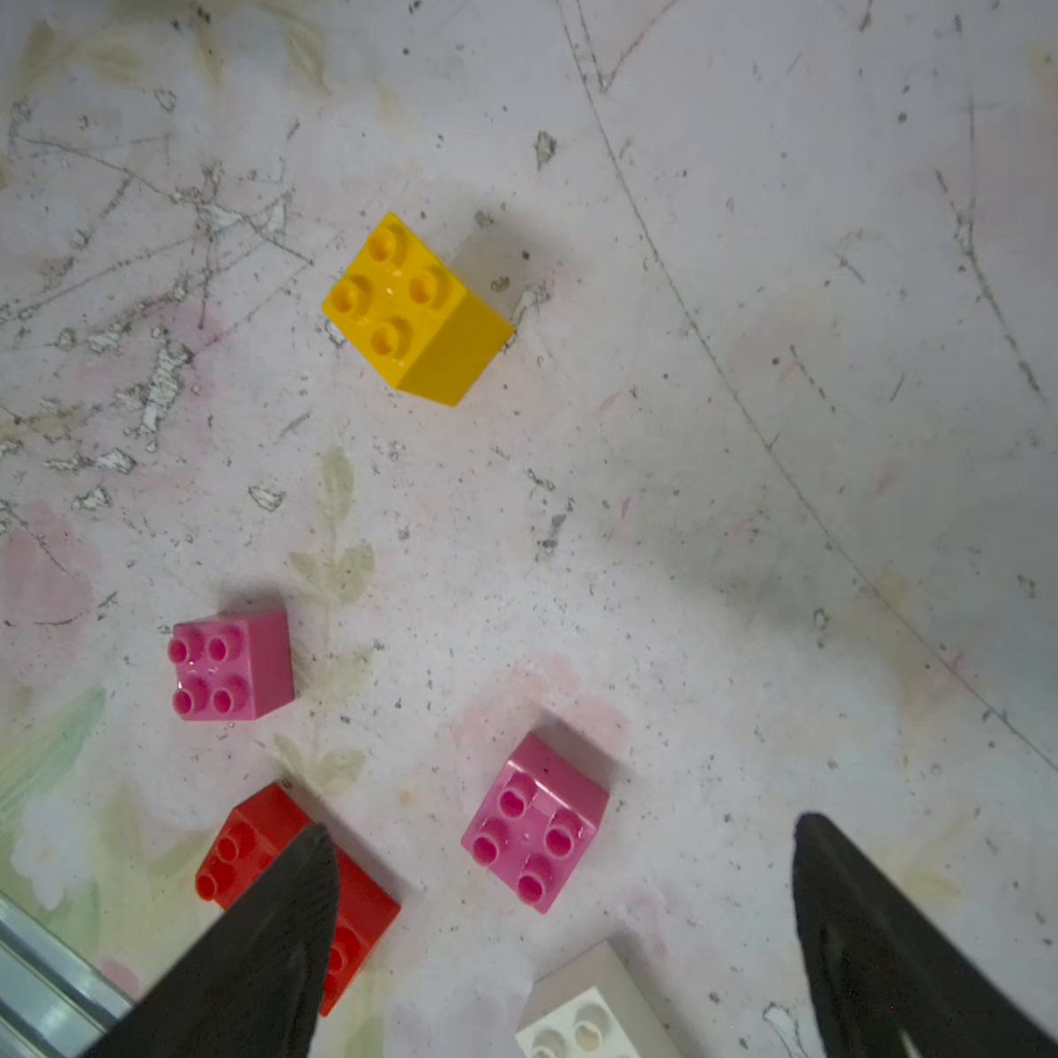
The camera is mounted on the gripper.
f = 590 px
What depth does the camera see the pink square @ x=532, y=828 at (cm)? Roughly is fine. -> Maybe 17 cm.
What would you say the width of the pink square @ x=532, y=828 is (cm)? Roughly is fine. -> Approximately 3 cm.
